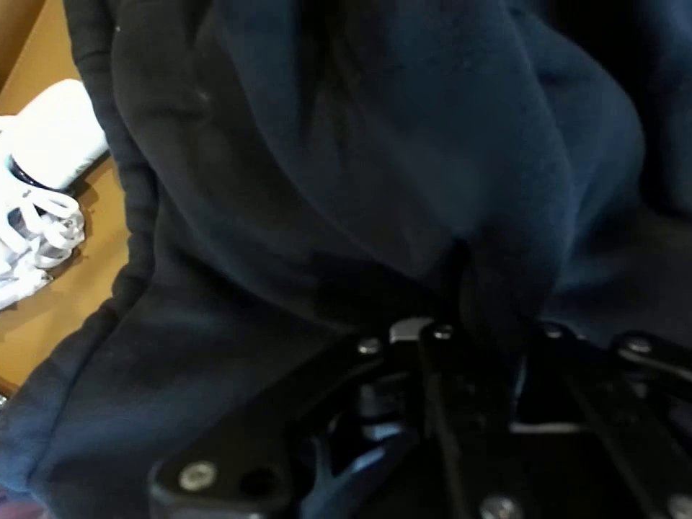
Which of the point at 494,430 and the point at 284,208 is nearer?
the point at 494,430

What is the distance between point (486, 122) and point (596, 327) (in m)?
0.085

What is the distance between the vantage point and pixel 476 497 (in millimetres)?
70

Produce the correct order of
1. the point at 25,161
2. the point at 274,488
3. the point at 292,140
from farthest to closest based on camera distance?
1. the point at 25,161
2. the point at 292,140
3. the point at 274,488

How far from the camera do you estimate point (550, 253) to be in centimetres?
14.4

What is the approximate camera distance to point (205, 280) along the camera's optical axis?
0.206 metres

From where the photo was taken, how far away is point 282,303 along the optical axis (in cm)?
18.4

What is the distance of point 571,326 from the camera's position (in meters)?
0.177

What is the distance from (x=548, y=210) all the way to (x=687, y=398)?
5.7 centimetres

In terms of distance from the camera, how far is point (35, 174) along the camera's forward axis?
1.006 ft

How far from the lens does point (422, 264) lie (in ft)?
0.505

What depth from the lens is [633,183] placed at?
0.192 meters

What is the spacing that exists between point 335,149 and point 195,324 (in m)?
0.090

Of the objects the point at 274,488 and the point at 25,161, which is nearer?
the point at 274,488

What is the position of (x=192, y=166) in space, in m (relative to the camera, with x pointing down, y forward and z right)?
(-0.034, 0.199, -0.057)

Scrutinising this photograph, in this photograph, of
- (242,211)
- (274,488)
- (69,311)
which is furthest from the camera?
(69,311)

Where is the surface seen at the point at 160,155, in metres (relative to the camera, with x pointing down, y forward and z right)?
(-0.040, 0.207, -0.071)

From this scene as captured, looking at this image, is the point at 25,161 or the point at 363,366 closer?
the point at 363,366

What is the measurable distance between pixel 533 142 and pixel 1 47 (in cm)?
39.9

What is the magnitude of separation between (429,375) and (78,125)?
0.911ft

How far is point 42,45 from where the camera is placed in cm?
39.1

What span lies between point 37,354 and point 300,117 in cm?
28.4

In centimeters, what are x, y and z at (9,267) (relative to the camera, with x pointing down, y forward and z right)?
(0.4, 30.7, -18.8)
